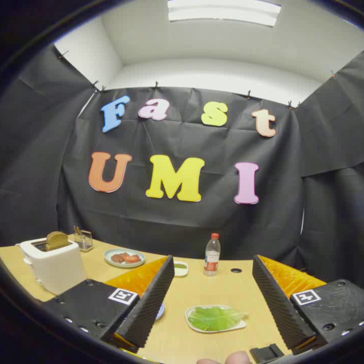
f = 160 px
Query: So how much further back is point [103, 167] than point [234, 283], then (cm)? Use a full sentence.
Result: Measured from the camera, point [103, 167] sits behind point [234, 283] by 57 cm.
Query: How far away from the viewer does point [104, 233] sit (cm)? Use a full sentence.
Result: Judging by eye, point [104, 233] is 97 cm from the camera.
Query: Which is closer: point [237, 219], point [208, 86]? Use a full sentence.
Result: In this photo, of point [237, 219] and point [208, 86], the one closer to the camera is point [237, 219].
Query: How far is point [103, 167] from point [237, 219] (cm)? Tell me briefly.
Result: The Euclidean distance from point [103, 167] to point [237, 219] measures 100 cm.
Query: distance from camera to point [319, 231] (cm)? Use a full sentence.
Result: Relative to the camera, point [319, 231] sits at a depth of 65 cm.
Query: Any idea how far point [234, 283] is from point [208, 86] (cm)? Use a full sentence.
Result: Point [208, 86] lies at a distance from point [234, 283] of about 156 cm.
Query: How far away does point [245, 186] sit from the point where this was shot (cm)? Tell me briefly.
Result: From the lens, point [245, 186] is about 100 cm away.
